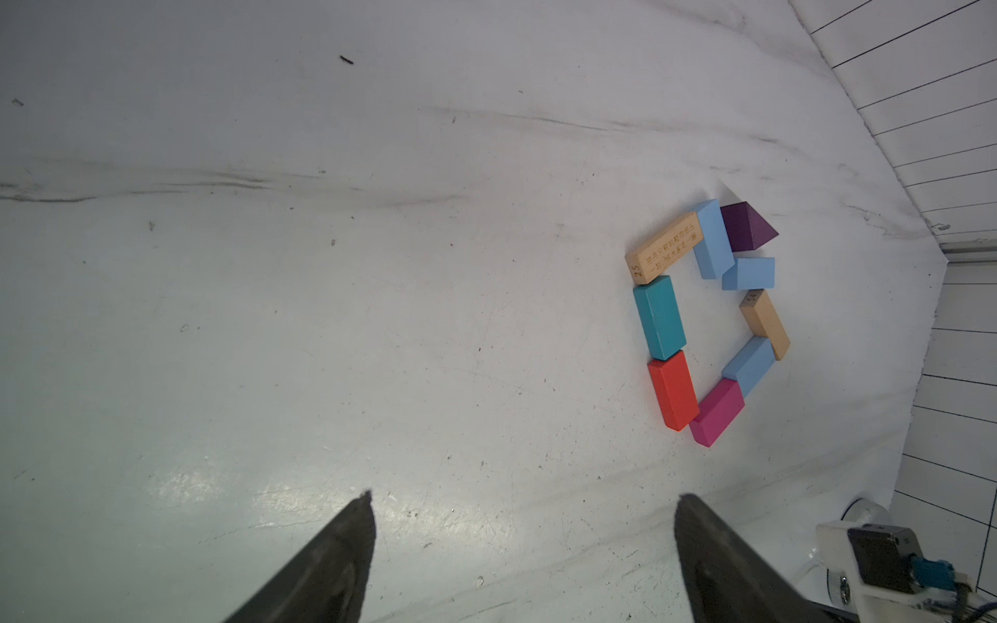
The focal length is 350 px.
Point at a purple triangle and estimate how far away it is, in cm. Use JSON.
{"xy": [746, 226], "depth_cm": 30.8}
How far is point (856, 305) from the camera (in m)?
0.472
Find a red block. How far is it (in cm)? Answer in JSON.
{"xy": [672, 390], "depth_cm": 29.7}
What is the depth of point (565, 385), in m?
0.266
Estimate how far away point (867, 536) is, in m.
0.228
